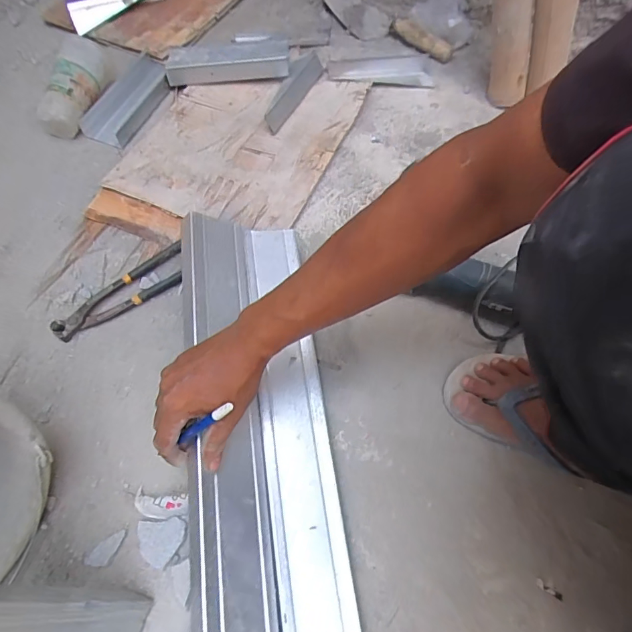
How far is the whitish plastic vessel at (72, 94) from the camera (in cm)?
74.5
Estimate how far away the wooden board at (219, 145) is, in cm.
73.8
